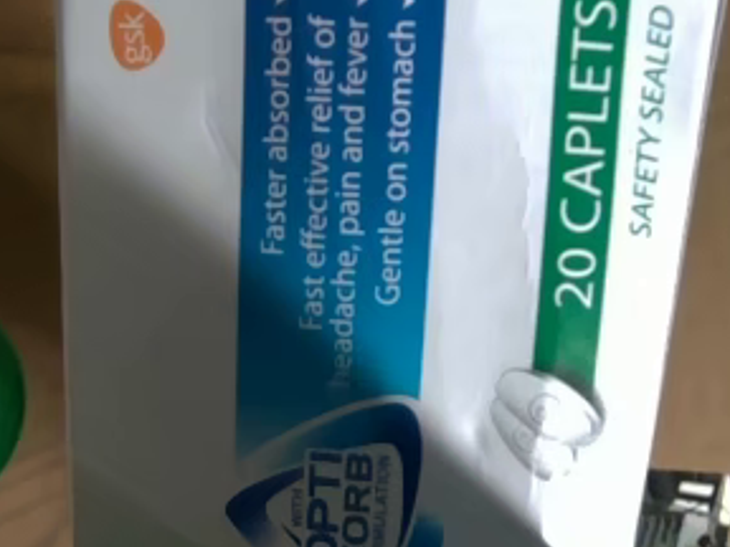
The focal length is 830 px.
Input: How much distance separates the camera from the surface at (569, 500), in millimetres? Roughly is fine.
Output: Looks like 71mm.
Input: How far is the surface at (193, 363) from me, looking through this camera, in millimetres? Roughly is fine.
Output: 69mm, roughly.
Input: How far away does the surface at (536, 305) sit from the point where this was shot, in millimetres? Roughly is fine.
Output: 69mm.
